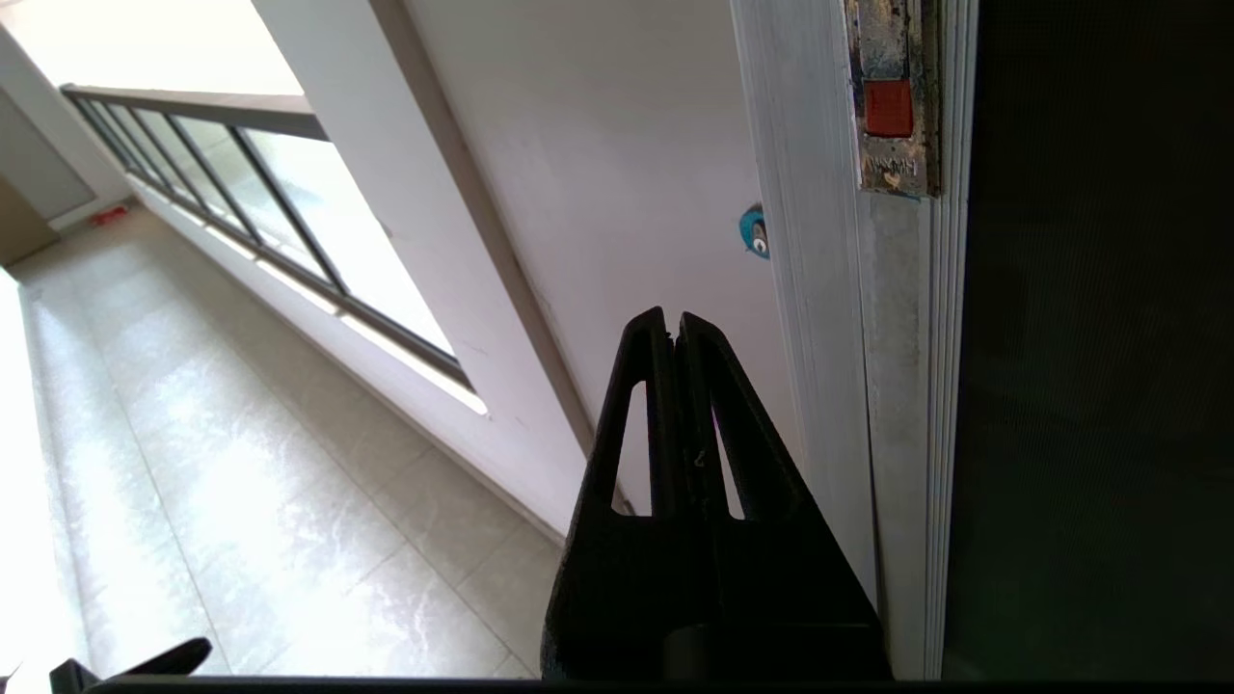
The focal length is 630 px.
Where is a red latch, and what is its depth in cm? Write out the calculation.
Pixel: (887, 107)
Opposite edges: (887, 80), (889, 138)
Size in the image = sqrt((889 - 887)^2 + (138 - 80)^2) = 58 px
Actual size ≈ 1.6 cm
Distance = focal length * actual size / size in the image = 630 * 1.6 / 58 = 17.4 cm
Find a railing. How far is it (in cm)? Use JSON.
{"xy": [290, 193], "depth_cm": 189.6}
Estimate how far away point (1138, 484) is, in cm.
21.0
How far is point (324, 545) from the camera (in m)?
2.110
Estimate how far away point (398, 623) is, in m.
1.800
